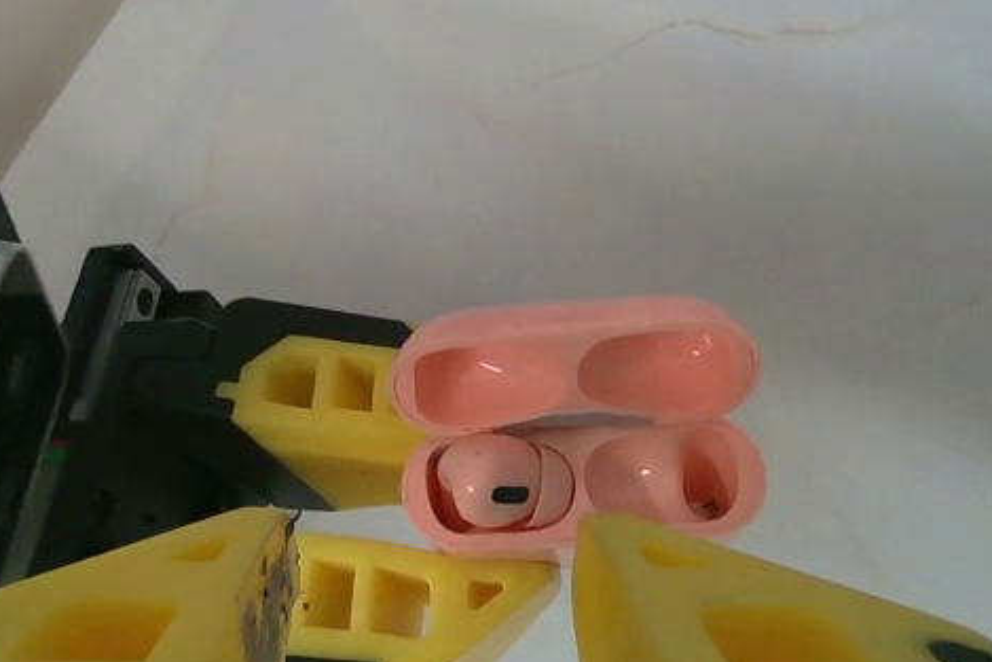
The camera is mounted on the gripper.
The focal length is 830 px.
**Question:** Camera's view: is leftward or rightward the way to push the small salmon-pink stemmed earbud located at column 502, row 483 so it ends up touching the lid?
**Answer:** Rightward

**Question:** To crop away whatever lies beyond the small salmon-pink stemmed earbud located at column 502, row 483, on the side opposite the lid, which edge of the image would you trim, right or left?
**Answer:** Left

**Question:** A scan reads the image's pixels row by row starting from the top. Which does it reach first, the small salmon-pink stemmed earbud located at column 502, row 483 or the lid?
**Answer:** The lid

